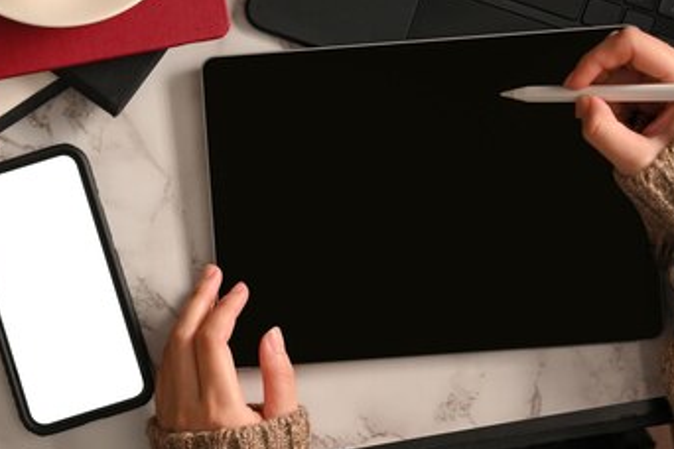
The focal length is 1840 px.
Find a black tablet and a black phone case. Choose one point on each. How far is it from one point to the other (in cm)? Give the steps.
Black tablet: at (418, 201), depth ~ 103.7 cm
Black phone case: at (111, 268), depth ~ 102.6 cm
Offset in the image plane ~ 17.6 cm
Depth offset = 103.7 - 102.6 = 1.1 cm
Total distance = sqrt(offset in the image plane**2 + depth offset**2) = sqrt(17.6**2 + 1.1**2) = 17.6 cm
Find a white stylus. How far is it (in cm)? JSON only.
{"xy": [663, 91], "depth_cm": 96.1}
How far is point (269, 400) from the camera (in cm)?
101.5
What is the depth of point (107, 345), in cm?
102.9
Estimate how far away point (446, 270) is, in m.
1.037
